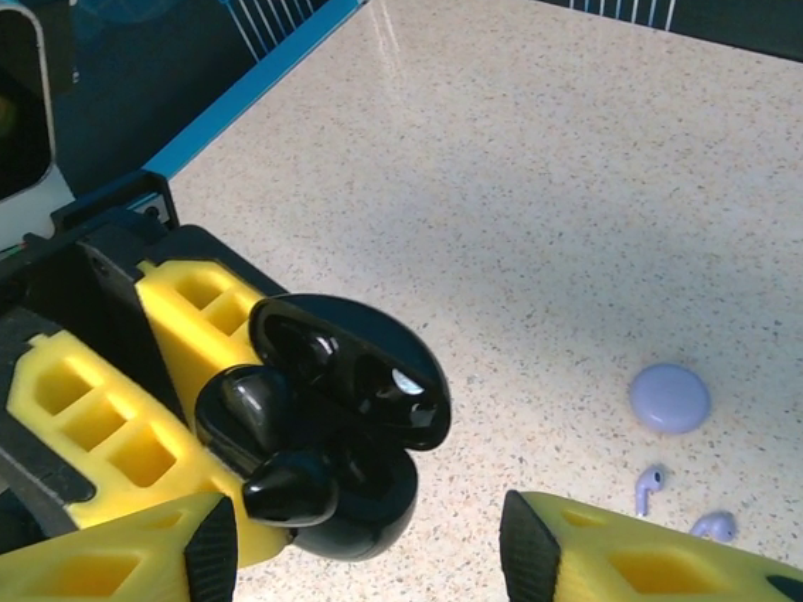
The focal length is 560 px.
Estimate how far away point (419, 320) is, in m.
0.478
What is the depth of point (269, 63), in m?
0.753
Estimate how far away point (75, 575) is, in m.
0.070
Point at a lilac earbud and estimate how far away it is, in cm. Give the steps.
Pixel: (652, 480)
Edge pixels: (636, 506), (660, 466)
Span in pixels = √((660 − 636)² + (506 − 466)²) = 47 px
True span ≈ 3.1 cm
Depth = focal length × true span ÷ span in pixels = 560 × 3.1 ÷ 47 = 36.9 cm
